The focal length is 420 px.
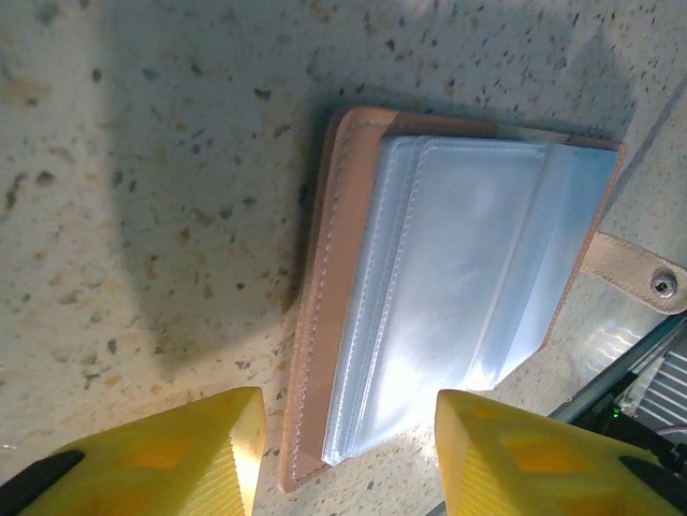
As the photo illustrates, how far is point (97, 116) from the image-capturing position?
0.195ft

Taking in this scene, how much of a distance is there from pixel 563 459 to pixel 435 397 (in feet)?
0.260

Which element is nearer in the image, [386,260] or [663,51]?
[386,260]

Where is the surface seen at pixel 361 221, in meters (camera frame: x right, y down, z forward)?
(0.004, -0.008, 0.092)

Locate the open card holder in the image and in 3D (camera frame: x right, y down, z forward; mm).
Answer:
[452, 290], at (31, 9, 119)

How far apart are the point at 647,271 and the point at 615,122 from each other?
0.068 meters

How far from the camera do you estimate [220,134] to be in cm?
7.2

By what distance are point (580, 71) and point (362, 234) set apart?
0.105 m

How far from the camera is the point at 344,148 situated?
0.275 ft

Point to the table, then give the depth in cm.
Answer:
(161,215), 7.1 cm

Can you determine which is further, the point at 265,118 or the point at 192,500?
the point at 265,118

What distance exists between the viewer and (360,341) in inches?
4.16

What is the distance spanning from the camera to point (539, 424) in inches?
2.83

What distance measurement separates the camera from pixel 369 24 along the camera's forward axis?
0.266 feet

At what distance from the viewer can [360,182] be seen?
0.088 m

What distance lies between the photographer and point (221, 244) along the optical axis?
0.081 metres

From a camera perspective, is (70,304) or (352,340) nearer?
(70,304)

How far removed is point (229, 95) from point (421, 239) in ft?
0.176

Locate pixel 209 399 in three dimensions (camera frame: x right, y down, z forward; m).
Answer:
(-0.027, 0.028, 0.083)
